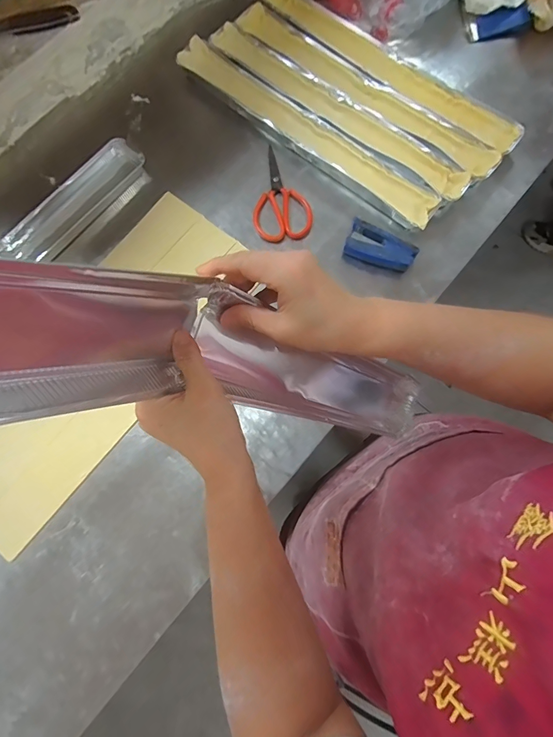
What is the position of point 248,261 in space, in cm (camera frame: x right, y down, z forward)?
(-2.1, -7.8, 28.1)

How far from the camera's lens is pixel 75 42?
0.704 meters

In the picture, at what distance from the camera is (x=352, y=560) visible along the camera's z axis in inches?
15.25

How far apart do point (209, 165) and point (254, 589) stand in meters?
0.707

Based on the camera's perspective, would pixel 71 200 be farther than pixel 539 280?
No

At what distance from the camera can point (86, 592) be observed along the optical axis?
21.85 inches

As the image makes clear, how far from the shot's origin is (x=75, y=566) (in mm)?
557

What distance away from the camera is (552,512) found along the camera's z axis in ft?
0.773

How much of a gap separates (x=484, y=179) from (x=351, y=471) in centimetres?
54.4

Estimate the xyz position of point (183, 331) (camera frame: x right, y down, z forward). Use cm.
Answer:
(-7.6, -3.0, 31.1)

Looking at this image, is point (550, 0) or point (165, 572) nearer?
point (165, 572)

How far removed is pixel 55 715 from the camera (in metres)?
0.513

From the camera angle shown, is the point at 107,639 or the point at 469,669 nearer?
the point at 469,669

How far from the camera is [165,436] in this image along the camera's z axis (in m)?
0.282

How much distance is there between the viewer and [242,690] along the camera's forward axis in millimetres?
257

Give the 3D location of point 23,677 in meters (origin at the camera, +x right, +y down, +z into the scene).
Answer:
(-0.351, 0.428, 0.532)

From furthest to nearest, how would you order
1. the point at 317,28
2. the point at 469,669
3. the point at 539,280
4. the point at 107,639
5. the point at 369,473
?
the point at 539,280
the point at 317,28
the point at 107,639
the point at 369,473
the point at 469,669

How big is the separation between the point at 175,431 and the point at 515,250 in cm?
167.7

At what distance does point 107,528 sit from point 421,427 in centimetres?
50.5

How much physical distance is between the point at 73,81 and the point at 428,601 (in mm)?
985

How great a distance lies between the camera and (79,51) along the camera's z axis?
28.18 inches

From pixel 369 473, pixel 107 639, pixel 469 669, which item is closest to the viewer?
pixel 469 669

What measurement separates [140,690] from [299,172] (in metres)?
1.498
